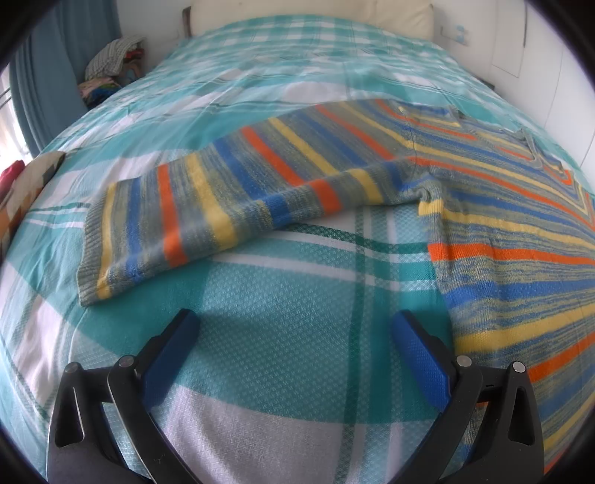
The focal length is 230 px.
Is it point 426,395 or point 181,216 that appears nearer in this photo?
point 426,395

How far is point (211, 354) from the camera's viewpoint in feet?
0.287

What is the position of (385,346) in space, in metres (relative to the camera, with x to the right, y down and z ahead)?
(0.039, 0.043, 0.088)

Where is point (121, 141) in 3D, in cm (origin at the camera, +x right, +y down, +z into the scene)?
(-23.4, -14.3, 22.0)

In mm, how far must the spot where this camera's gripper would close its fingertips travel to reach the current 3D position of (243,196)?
72

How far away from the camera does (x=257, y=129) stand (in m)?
0.179

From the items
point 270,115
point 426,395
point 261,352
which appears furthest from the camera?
point 270,115

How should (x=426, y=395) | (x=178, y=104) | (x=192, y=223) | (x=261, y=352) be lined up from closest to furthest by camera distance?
(x=426, y=395) < (x=261, y=352) < (x=192, y=223) < (x=178, y=104)

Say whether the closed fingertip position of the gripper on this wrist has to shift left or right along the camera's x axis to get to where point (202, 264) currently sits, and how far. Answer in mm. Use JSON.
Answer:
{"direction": "left", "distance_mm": 46}

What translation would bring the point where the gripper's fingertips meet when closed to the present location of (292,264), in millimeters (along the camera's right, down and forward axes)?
(-1, -27, -26)

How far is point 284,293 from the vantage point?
9.7 cm

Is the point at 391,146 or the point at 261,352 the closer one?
the point at 261,352

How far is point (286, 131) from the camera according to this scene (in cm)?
17.4

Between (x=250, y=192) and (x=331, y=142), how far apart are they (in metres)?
0.080

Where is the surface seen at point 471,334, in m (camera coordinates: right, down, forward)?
(0.080, 0.040, 0.076)

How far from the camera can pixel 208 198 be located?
13.4 cm

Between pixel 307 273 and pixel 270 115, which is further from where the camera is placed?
pixel 270 115

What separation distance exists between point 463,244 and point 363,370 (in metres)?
0.085

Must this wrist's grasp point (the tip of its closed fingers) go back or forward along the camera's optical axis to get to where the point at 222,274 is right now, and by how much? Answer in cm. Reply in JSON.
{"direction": "back", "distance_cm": 2.6}

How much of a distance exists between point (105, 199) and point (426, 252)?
22.8 centimetres

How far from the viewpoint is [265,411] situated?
0.072 meters

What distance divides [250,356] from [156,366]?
0.128 feet

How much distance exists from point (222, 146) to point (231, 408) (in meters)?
0.181

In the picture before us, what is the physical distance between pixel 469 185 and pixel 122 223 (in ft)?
0.829

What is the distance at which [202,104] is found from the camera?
0.812ft

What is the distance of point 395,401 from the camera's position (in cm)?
7.3

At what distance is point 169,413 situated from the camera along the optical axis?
71 mm
